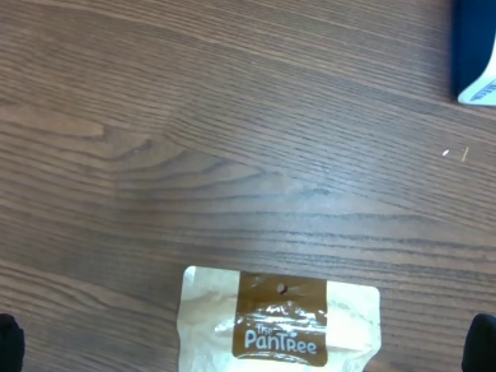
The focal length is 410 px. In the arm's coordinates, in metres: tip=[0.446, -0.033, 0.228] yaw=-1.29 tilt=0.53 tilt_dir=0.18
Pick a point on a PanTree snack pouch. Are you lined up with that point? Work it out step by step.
PanTree snack pouch: at (279, 331)
Where the gripper would land: (218, 257)
Error right in the image ≈ 0.046 m
Error up in the image ≈ -0.054 m
Image right, in the arm's axes = (cos(yaw), sin(yaw)) = (cos(-1.29), sin(-1.29)) = (0.277, -0.961)
Image up, in the arm's axes = (-sin(yaw), cos(yaw)) = (0.961, 0.277)
Move = error right × image right + error up × image up = 0.046 × (0.277, -0.961) + (-0.054) × (0.961, 0.277) = (-0.039, -0.059) m
Target = tip + move = (0.446, -0.033) + (-0.039, -0.059) = (0.407, -0.092) m
Length of the move = √((-0.039)² + (-0.059)²) = 0.071 m
Lined up (within 0.02 m)? 0.071 ≥ 0.02, so no
